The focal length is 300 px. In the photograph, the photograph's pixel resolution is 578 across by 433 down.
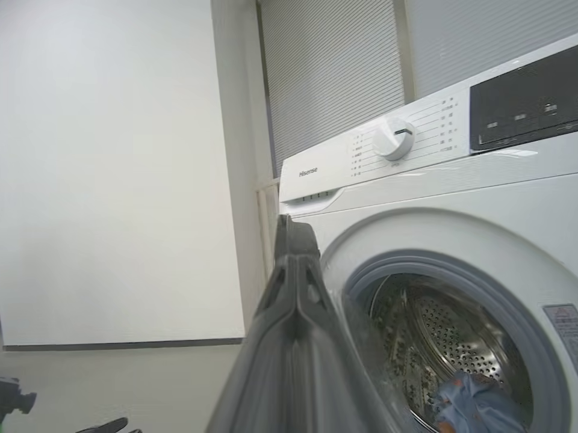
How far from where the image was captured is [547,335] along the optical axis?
0.27 m

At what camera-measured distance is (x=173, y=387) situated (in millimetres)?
1274

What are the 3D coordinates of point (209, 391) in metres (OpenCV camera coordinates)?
(-0.331, 0.733, 1.216)

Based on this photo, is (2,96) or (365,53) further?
(2,96)

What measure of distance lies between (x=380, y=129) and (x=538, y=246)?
0.21 m

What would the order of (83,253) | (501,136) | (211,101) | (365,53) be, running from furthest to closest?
(83,253) → (211,101) → (365,53) → (501,136)

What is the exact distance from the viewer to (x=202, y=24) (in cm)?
144.0

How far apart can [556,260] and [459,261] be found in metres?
0.09

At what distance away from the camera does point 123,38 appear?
1.53 metres

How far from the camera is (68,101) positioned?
164.1 cm

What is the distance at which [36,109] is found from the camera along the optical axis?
5.562 feet

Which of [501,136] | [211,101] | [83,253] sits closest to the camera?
[501,136]

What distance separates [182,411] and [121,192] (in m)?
1.15

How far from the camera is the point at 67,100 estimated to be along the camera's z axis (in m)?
1.64

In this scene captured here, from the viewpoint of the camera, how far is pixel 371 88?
125.7 cm

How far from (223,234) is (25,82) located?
5.060 feet

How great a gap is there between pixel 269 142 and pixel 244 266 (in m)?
0.74

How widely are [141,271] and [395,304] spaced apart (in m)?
1.49

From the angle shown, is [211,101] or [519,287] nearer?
[519,287]

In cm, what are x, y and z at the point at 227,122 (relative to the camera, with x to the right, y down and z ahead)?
(-31.4, -48.4, 151.8)

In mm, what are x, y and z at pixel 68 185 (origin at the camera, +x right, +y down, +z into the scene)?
(-1305, -183, 1705)

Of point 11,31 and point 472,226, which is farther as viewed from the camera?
point 11,31

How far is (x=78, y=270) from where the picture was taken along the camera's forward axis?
5.750ft
